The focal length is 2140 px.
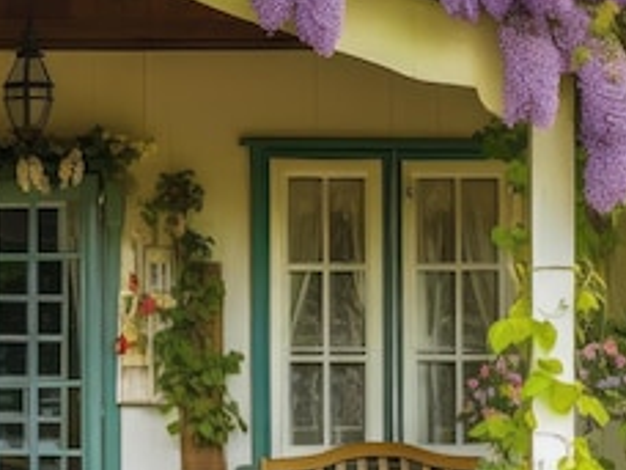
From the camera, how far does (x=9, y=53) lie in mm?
9392

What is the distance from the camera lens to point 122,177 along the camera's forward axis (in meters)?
9.23

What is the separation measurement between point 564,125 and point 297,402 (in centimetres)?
242

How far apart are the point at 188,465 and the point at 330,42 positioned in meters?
2.71

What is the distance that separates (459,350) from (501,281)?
367 millimetres

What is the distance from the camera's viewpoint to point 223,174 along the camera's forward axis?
9.49 meters

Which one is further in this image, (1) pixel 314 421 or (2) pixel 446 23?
(1) pixel 314 421

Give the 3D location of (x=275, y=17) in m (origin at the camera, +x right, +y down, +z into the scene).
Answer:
(-0.12, -0.72, 7.13)

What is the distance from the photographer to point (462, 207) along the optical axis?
9710 millimetres

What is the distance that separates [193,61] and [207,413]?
1.56m

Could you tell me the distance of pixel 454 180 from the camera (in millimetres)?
9714

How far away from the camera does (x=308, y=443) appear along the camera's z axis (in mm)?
9485

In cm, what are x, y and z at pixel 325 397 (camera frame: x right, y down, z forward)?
(6, 72, 952)

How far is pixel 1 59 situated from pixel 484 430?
308cm

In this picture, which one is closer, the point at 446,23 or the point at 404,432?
the point at 446,23

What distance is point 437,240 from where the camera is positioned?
968cm

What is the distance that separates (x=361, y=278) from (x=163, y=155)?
104 cm

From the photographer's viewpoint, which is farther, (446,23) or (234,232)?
(234,232)

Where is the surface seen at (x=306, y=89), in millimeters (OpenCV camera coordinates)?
(-32, -644, 9549)

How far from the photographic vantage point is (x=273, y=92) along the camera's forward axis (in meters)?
9.53

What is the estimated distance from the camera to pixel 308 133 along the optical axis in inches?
376
